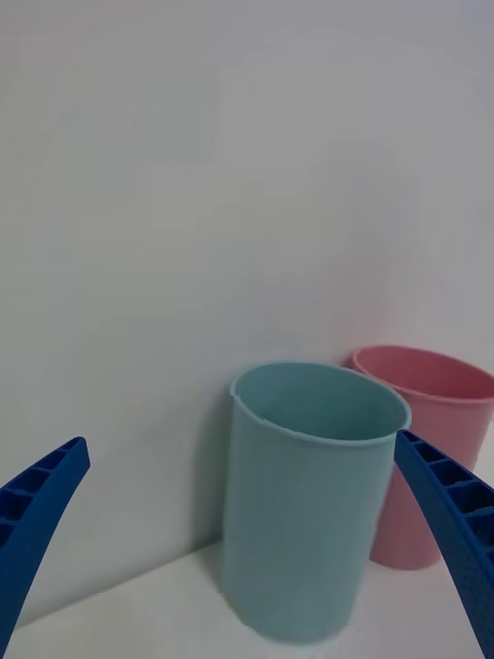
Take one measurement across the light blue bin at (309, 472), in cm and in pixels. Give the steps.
Physical size ≈ 14.3 cm
Edges: (226, 499), (379, 506)
Apparent size = √((379 − 226)² + (506 − 499)²) = 153 px
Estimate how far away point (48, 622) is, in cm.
37.2
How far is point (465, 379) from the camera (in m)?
0.50
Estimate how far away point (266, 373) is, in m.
0.43
